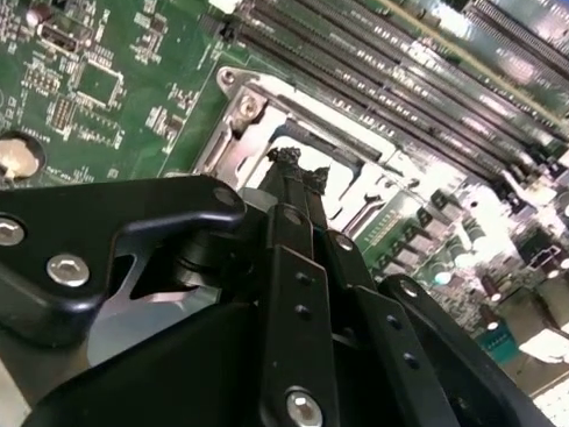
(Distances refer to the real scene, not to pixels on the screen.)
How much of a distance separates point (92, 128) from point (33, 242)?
138 mm

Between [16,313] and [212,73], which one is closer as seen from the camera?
[16,313]

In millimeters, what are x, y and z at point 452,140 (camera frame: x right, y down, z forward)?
(70, -31, 199)

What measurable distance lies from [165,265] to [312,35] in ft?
0.354

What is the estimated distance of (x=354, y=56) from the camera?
0.577 ft

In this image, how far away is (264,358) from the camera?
0.223 ft

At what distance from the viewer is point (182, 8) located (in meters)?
0.168

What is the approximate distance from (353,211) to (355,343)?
0.413ft

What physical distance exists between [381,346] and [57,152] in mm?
176

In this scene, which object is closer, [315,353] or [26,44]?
[315,353]

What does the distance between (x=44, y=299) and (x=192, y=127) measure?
0.140m

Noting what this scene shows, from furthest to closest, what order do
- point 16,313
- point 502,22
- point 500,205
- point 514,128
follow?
point 500,205 > point 514,128 > point 502,22 > point 16,313

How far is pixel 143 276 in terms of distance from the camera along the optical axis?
10.3 cm

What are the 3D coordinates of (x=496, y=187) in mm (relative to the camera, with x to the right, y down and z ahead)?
(91, -11, 206)

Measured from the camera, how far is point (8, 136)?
0.193 metres

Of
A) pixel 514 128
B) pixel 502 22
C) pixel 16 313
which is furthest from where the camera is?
pixel 514 128

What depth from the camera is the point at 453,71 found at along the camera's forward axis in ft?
0.591

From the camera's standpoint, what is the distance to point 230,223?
0.357ft

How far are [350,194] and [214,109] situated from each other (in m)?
0.070

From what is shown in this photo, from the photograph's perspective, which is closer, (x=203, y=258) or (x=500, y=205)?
(x=203, y=258)

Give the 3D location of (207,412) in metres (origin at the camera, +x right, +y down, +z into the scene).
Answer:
(-0.011, 0.028, 0.063)

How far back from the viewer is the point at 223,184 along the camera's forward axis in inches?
4.65

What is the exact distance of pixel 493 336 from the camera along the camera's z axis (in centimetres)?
26.6
